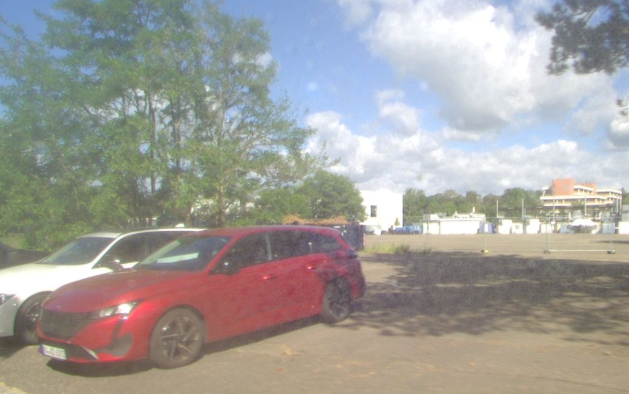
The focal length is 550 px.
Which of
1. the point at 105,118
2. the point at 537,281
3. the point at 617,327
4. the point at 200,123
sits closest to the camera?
the point at 617,327

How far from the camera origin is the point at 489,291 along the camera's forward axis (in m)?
10.5

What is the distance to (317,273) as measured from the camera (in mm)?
7720

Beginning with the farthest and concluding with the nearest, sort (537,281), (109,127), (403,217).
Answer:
1. (403,217)
2. (109,127)
3. (537,281)

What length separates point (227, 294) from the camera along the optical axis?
654 cm

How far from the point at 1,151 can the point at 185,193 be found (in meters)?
5.42

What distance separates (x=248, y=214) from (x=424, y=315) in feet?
52.5

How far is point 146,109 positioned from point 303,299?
12762 millimetres

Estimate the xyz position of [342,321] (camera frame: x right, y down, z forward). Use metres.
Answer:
(0.42, 1.78, 8.13)

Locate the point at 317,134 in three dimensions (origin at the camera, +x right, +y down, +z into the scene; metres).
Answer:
(0.15, -2.42, 22.73)

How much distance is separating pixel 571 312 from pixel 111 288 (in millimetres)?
6553

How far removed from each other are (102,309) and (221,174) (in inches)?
571

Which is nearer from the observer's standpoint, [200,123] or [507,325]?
[507,325]

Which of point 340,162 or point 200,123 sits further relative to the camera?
point 340,162

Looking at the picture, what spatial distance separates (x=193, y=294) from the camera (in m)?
6.17

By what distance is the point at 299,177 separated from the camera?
21219 millimetres

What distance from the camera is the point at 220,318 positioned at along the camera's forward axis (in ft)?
21.1

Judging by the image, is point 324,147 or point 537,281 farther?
point 324,147

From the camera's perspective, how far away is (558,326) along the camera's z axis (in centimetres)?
723

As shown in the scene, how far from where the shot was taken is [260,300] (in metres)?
6.90

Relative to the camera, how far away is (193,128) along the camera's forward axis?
21358 millimetres

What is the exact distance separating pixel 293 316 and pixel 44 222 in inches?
538

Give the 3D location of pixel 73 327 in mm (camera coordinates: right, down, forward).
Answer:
(-2450, 1294, 5865)
